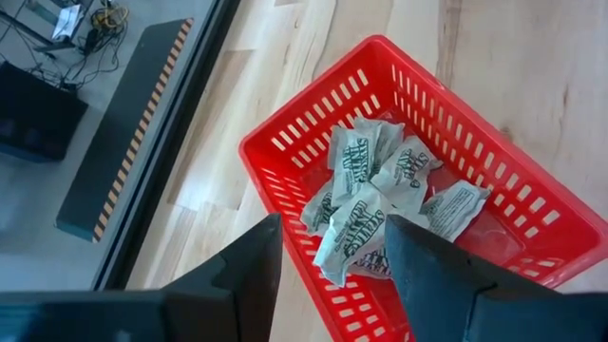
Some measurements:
The sideways and vertical offset from the gripper's axis to the red basket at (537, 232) is 9.9cm right and 2.0cm down.
The range from the camera to the small packet at (452, 207) is 16.9cm.
The lateral shift required before the jaws line up with the small packet at (452, 207) is 7.0cm right.
The forward distance from the fingertips along the tool axis to the red basket is 3.1cm.
